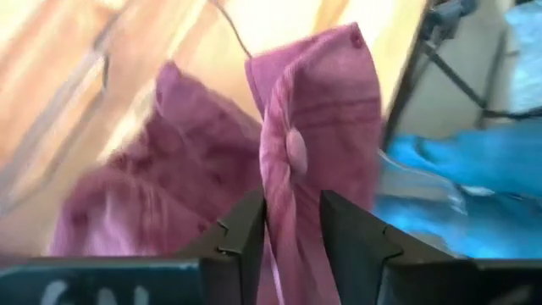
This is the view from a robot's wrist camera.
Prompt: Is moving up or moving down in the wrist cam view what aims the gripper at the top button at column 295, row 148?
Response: up

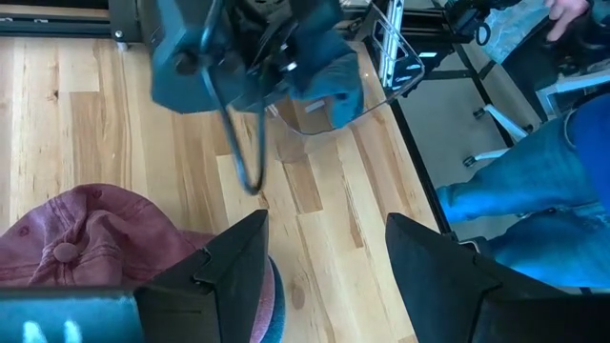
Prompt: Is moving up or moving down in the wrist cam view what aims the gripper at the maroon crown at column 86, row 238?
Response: down

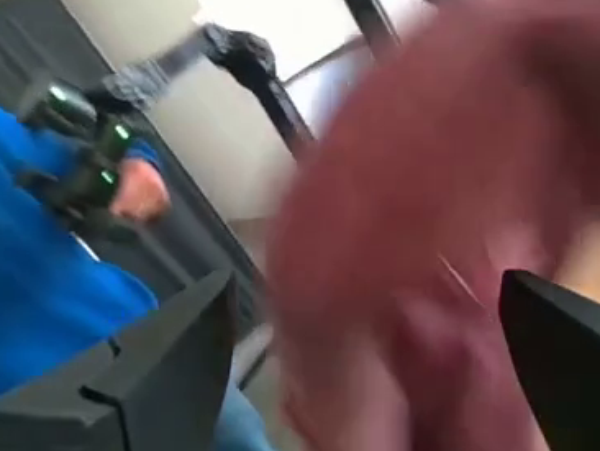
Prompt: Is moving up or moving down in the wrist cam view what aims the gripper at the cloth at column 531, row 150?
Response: up

